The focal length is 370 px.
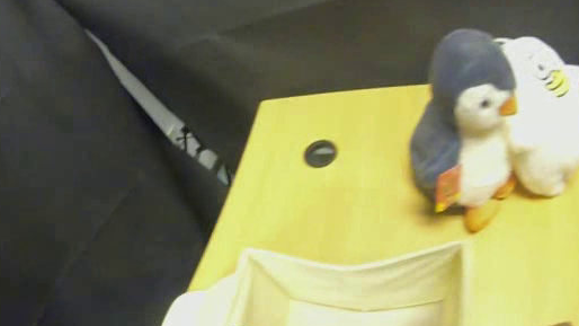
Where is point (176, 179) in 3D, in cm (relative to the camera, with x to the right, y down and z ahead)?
(-29.6, 5.0, 93.9)

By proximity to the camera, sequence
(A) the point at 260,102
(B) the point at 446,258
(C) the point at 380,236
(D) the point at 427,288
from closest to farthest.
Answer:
(B) the point at 446,258
(D) the point at 427,288
(C) the point at 380,236
(A) the point at 260,102

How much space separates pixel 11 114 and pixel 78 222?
30.7cm

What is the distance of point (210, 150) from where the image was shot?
1.062 m

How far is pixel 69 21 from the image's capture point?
2.173ft

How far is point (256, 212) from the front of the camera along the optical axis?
1.936 ft

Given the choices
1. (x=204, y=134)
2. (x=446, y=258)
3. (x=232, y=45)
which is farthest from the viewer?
(x=204, y=134)

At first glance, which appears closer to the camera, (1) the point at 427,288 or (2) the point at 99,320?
(1) the point at 427,288

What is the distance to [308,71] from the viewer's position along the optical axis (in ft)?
2.368

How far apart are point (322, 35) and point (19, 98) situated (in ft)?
1.962

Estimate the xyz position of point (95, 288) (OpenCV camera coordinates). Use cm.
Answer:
(-42.9, 33.5, 71.7)

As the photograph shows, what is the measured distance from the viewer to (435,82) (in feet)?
1.159

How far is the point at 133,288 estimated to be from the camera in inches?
32.01

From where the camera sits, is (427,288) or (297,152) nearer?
(427,288)

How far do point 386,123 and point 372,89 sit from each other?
0.368ft

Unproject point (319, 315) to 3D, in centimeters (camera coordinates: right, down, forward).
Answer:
(5.1, 20.7, 42.5)

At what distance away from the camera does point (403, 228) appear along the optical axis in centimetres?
48.1

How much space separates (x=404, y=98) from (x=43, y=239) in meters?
0.777

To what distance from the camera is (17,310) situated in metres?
0.546

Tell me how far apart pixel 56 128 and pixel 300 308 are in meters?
0.609

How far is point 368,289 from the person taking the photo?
0.341 metres

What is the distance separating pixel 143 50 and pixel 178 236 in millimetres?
558

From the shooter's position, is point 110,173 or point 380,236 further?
point 110,173
